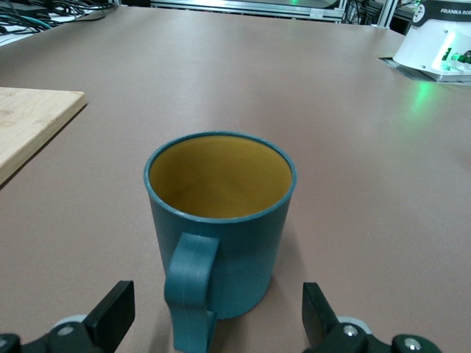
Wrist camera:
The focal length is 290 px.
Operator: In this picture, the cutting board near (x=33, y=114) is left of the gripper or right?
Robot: left
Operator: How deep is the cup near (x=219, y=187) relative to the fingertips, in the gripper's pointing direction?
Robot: 41mm
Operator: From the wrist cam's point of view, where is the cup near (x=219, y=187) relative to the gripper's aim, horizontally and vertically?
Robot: left: 2mm and up: 54mm
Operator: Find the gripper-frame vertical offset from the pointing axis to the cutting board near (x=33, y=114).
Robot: up: 127mm
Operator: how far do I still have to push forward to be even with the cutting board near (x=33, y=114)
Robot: 202mm
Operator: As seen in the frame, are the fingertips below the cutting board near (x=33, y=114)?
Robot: yes
